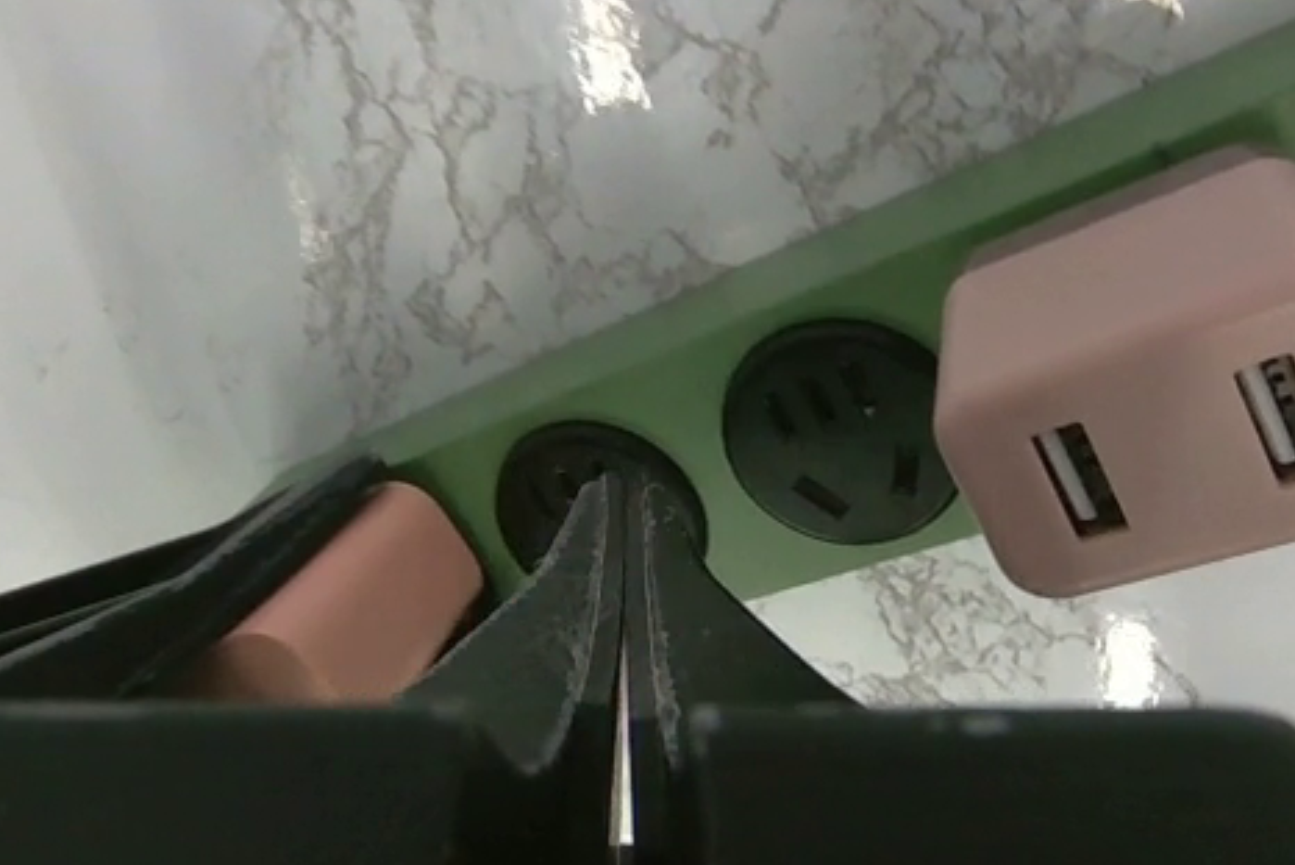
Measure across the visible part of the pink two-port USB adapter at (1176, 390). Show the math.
True size ≈ 4.5 cm
Edge pixels: (1103, 199), (1239, 555)
Size in the image = √((1239 − 1103)² + (555 − 199)²) = 381 px
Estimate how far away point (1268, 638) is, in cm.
18.6
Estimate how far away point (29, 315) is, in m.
0.241
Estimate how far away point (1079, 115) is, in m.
0.159
